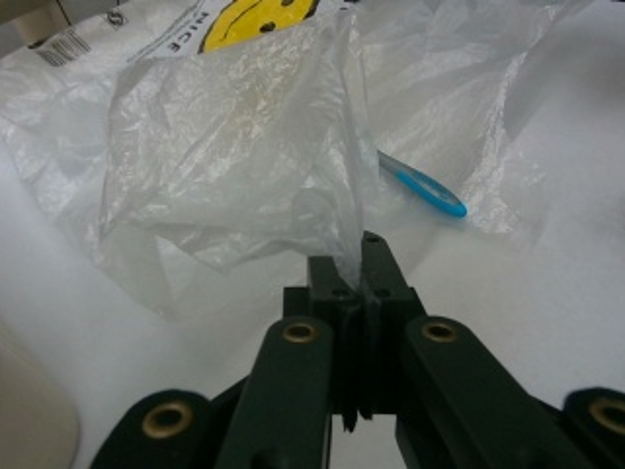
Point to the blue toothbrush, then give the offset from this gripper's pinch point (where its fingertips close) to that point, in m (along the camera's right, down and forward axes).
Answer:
(422, 186), offset (0.057, -0.036, 0.140)

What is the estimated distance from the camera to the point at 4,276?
25.0 cm

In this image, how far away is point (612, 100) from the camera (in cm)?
30.6

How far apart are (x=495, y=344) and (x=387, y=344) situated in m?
0.146

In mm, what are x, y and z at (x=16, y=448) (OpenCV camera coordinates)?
(-106, 77, 149)

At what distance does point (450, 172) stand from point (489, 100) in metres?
0.074

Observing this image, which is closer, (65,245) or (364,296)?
(364,296)

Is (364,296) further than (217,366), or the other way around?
(217,366)

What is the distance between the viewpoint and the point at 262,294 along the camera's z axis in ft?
0.752

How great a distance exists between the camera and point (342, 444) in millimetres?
180

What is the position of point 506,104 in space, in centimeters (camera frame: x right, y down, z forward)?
(14.2, -9.5, 31.0)

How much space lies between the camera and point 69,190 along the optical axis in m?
0.287

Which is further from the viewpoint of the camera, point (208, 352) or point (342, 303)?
point (208, 352)

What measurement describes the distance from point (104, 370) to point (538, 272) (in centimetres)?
22.8

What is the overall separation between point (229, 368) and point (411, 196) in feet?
0.482

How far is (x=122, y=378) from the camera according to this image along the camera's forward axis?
206mm

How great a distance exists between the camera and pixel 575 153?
0.276 meters

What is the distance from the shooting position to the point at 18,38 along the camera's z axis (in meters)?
1.992

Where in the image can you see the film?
(235, 155)
